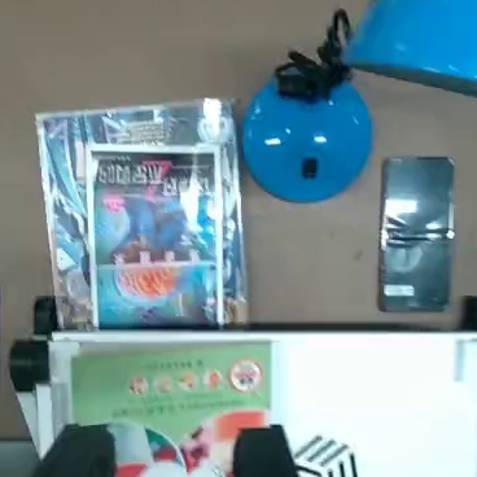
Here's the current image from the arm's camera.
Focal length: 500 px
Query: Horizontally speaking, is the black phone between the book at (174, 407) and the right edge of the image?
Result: yes
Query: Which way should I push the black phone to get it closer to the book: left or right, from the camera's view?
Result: left
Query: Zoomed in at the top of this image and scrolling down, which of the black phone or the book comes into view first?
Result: the black phone
